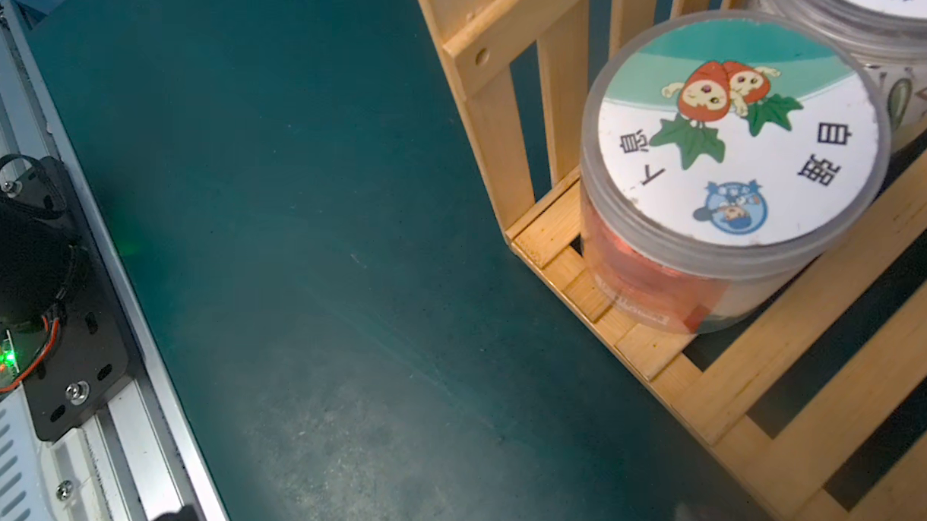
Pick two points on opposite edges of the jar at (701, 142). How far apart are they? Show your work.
Actual size ≈ 8.5 cm
Edge pixels: (623, 48), (804, 266)
Size in the image = √((804 − 623)² + (266 − 48)²) = 283 px
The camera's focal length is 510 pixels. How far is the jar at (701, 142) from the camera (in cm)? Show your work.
Depth = focal length × actual size / size in the image = 510 × 8.5 / 283 = 15.3 cm
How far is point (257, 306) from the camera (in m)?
0.305
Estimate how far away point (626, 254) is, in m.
0.172
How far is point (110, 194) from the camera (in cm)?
37.0
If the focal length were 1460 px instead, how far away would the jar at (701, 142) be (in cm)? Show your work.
Depth = focal length × actual size / size in the image = 1460 × 8.5 / 283 = 43.9 cm
